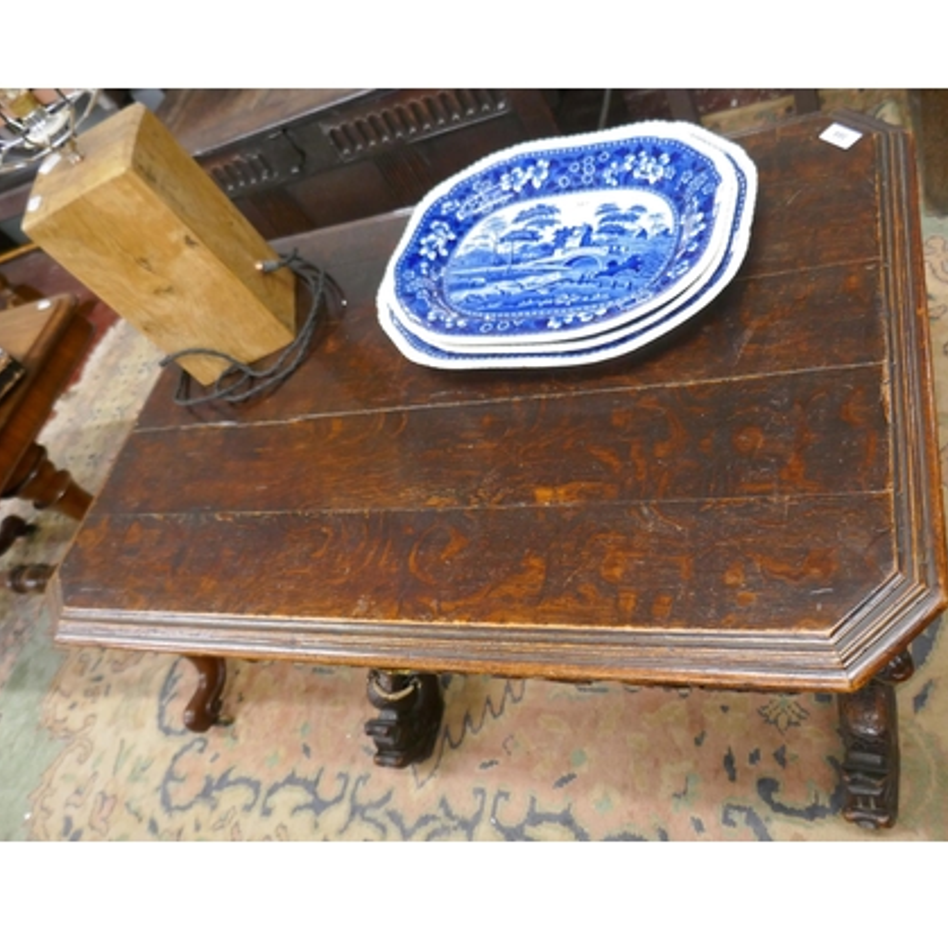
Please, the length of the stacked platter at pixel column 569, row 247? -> 1.5 feet
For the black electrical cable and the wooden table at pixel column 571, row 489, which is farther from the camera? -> the black electrical cable
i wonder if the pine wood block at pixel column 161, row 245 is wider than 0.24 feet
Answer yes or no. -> yes
